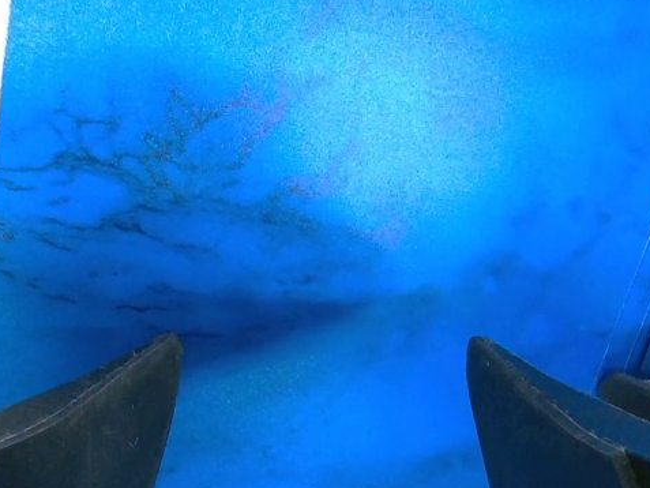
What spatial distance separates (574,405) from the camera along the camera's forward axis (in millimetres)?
90

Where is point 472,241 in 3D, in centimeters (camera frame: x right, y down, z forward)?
(5.2, -0.1, 18.6)

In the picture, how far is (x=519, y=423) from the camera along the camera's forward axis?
0.100 meters

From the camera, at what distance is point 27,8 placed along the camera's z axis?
0.122 meters

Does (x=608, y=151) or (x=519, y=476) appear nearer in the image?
(x=519, y=476)

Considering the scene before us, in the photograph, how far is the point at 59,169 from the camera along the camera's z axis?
0.431 feet

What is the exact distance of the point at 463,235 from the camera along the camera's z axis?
18.4cm

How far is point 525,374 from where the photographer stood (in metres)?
0.107

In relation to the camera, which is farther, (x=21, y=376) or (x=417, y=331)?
(x=417, y=331)

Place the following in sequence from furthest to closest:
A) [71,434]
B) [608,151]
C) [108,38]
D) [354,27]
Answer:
1. [608,151]
2. [354,27]
3. [108,38]
4. [71,434]

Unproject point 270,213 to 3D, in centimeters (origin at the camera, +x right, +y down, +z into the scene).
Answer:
(-1.5, -0.9, 15.5)

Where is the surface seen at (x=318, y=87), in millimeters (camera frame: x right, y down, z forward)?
(-2, -43, 151)

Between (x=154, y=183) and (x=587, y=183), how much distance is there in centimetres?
15.6

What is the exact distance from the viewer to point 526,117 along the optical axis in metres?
0.181

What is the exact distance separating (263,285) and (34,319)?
61 millimetres

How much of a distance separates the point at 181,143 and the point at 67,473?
0.083 m

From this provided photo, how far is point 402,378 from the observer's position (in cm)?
18.9

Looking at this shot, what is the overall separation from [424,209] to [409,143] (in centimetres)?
2.2

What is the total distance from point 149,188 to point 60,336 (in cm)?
4.5

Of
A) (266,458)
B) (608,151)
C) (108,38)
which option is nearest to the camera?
(108,38)

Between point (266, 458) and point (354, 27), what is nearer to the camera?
point (354, 27)

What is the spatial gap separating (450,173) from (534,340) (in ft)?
0.275

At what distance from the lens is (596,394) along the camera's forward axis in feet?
0.775
